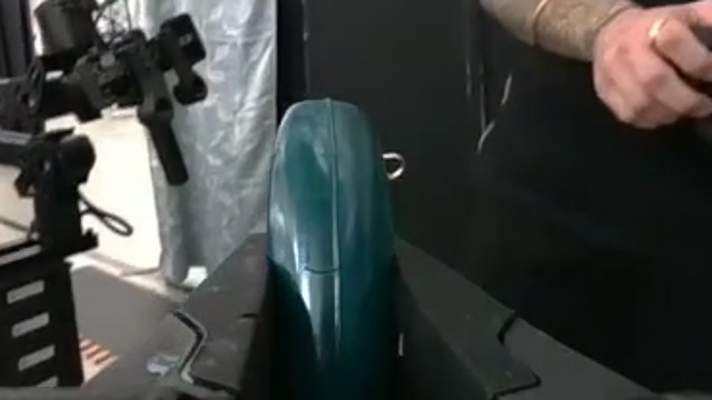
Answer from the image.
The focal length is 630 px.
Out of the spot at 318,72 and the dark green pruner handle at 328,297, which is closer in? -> dark green pruner handle at 328,297
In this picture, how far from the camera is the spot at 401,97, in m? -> 1.902
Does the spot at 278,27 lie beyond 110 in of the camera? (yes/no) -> No
